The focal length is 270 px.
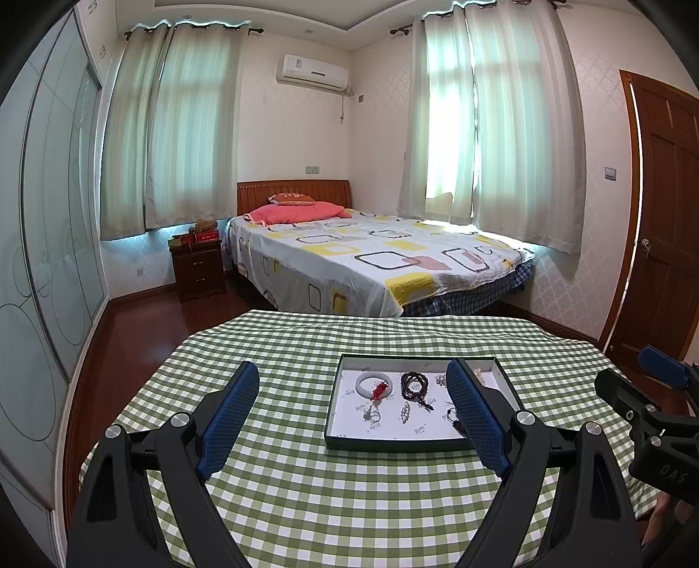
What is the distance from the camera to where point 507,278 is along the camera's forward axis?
54.42 inches

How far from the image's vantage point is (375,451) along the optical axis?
342 mm

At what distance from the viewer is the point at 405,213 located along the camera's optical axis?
2417mm

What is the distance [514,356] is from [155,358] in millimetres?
1738

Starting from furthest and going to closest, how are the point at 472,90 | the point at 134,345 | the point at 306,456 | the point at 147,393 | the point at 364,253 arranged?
the point at 472,90
the point at 134,345
the point at 364,253
the point at 147,393
the point at 306,456

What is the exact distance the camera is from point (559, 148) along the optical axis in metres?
1.174

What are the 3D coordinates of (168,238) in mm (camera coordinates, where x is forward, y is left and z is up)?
(2001, 1694, 495)

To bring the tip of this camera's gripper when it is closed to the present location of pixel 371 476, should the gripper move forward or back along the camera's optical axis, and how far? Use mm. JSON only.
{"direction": "forward", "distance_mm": 175}

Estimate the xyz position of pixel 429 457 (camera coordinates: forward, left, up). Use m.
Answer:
(0.330, -0.112, -0.243)

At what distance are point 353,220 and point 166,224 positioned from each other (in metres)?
1.696

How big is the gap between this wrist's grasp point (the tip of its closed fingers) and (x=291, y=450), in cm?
30.5

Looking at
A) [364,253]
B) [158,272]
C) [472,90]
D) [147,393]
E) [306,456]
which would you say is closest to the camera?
[306,456]

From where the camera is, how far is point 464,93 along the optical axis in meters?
1.564

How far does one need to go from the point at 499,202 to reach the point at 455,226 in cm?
46.4

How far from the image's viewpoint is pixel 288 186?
260.7 centimetres

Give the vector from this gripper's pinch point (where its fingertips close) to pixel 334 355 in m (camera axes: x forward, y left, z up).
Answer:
(0.451, 0.041, -0.104)

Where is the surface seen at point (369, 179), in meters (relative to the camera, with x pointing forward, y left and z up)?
(2.793, -0.182, 1.254)

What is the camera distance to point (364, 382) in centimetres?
49.6

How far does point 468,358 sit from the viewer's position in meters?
0.512

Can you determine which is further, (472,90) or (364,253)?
(472,90)

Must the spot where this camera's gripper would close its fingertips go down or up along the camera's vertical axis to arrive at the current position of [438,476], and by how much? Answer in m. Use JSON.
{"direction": "down", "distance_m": 0.223}

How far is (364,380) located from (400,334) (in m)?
0.208

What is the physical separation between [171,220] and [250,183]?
85.9 centimetres

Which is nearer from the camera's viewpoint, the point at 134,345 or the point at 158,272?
the point at 134,345

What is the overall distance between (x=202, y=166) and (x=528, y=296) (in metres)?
2.944

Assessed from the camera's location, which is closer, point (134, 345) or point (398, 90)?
point (134, 345)

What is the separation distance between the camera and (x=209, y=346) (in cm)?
57.9
